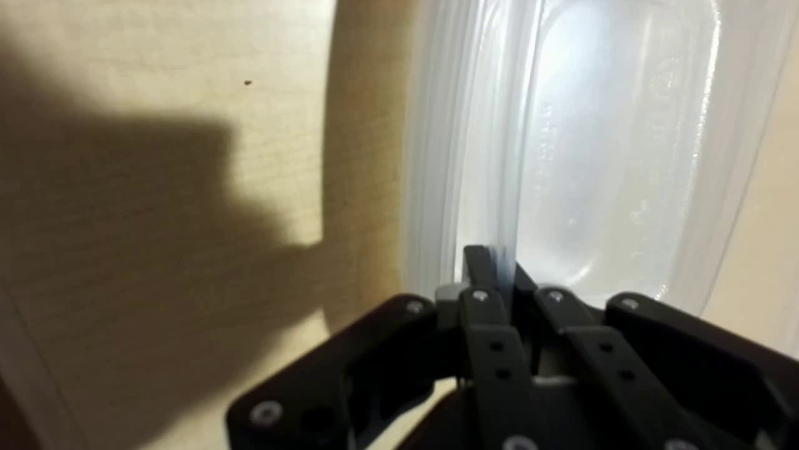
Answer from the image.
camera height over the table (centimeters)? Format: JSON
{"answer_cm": 21.2}
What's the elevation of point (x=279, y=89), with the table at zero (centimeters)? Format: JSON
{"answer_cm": 0.0}
